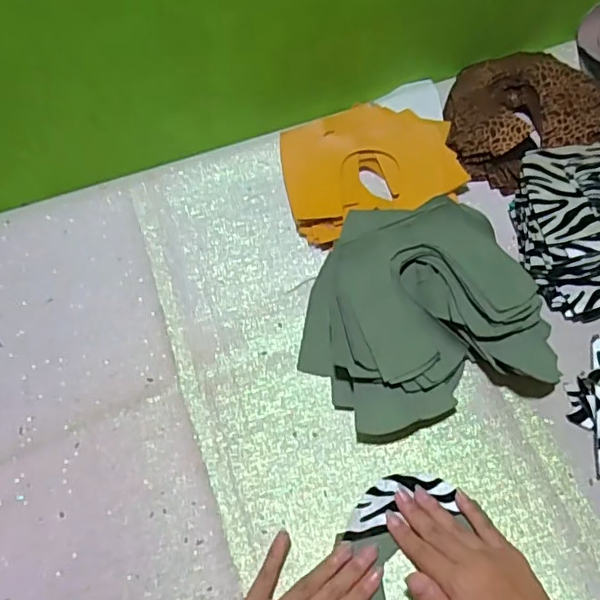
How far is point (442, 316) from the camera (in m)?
0.503
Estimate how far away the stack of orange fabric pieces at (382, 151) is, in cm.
63.8
